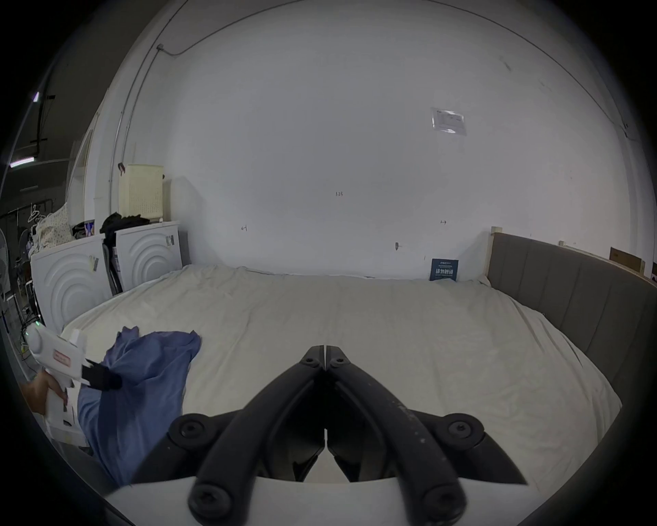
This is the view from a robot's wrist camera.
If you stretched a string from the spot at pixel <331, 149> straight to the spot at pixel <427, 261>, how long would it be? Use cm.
Roughly 86.7 centimetres.
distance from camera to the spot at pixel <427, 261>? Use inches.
41.3 inches.
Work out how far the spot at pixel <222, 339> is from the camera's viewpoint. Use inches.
18.6 inches or so.
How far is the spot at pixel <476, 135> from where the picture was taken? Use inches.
Approximately 31.1 inches.
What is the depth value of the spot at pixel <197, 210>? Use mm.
Maybe 1286 millimetres.
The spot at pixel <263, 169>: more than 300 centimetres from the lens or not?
no
